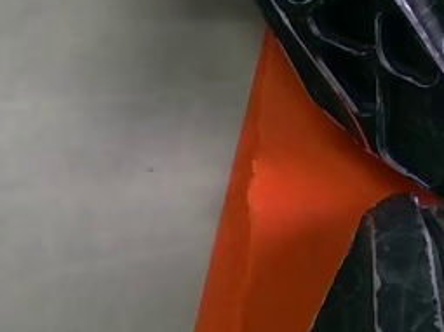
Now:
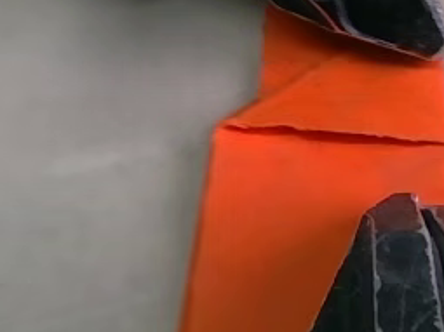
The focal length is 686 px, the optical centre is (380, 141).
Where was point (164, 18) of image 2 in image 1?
out of view
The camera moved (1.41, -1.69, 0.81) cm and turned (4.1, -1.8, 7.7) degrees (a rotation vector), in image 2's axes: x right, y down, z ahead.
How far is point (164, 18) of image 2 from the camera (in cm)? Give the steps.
Same point in image 1: out of view, so can't triangulate
Estimated depth ≈ 13.6 cm
